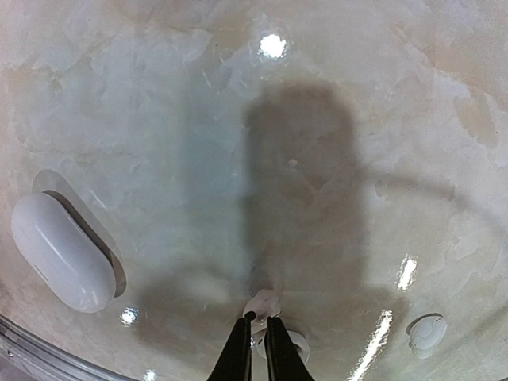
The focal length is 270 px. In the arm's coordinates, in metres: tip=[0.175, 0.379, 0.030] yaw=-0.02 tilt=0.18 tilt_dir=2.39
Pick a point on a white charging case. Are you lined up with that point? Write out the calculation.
White charging case: pixel (55, 246)
Spot straight below the gripper: (263, 301)
Error right in the image ≈ -0.088 m
Error up in the image ≈ 0.028 m
Image right, in the arm's axes = (cos(yaw), sin(yaw)) = (cos(-0.02), sin(-0.02)) = (1.000, -0.020)
Image up, in the arm's axes = (-sin(yaw), cos(yaw)) = (0.020, 1.000)
Move = error right × image right + error up × image up = -0.088 × (1.000, -0.020) + 0.028 × (0.020, 1.000) = (-0.087, 0.030) m
New position = tip + move = (0.175, 0.379) + (-0.087, 0.030) = (0.088, 0.409) m
Length of the move = √((-0.087)² + 0.030²) = 0.092 m
Lined up (within 0.02 m)? 0.092 ≥ 0.02, so no
